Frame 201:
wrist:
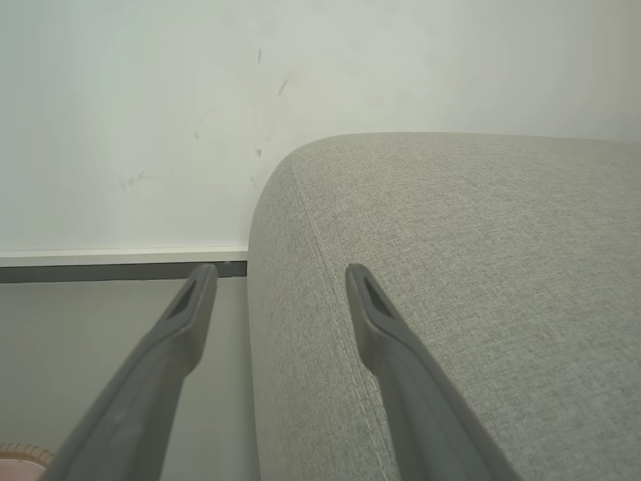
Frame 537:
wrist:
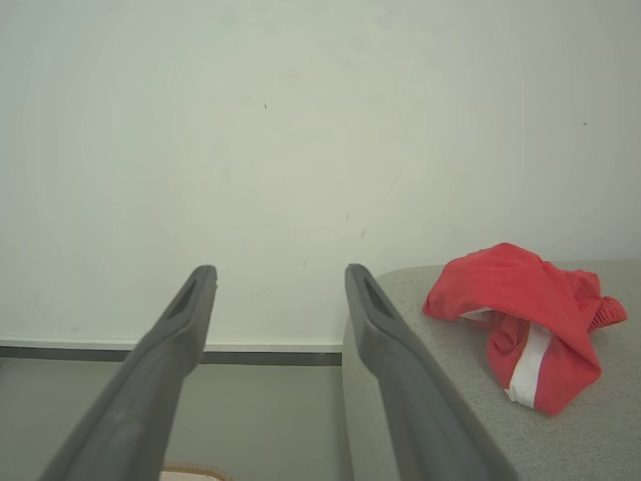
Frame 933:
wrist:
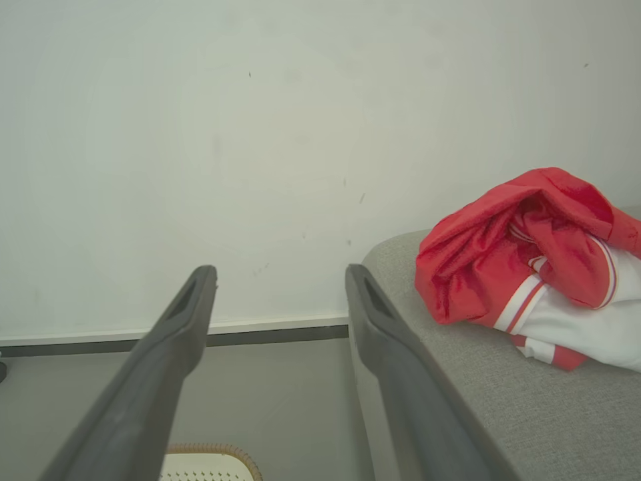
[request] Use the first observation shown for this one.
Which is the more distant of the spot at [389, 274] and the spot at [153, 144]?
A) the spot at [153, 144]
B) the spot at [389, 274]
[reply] A) the spot at [153, 144]
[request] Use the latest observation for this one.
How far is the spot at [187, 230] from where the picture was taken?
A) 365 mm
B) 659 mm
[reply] B) 659 mm
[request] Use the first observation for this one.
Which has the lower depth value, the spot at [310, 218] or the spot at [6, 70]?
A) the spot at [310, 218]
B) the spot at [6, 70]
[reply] A) the spot at [310, 218]
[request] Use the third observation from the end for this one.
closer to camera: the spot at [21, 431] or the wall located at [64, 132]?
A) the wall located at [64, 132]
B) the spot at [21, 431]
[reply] B) the spot at [21, 431]
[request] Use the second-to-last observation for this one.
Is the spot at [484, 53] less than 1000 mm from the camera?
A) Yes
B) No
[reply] A) Yes
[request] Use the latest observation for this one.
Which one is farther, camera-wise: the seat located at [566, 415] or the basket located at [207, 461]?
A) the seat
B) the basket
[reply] B) the basket
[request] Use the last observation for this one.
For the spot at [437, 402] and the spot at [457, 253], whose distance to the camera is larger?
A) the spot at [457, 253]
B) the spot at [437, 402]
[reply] A) the spot at [457, 253]
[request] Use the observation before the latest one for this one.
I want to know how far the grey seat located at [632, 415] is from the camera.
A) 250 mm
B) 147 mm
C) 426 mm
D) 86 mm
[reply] A) 250 mm
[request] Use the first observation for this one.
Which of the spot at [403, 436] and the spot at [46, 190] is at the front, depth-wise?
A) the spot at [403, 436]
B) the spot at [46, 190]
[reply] A) the spot at [403, 436]
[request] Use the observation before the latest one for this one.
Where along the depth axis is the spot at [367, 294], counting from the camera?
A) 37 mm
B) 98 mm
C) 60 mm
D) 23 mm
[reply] B) 98 mm
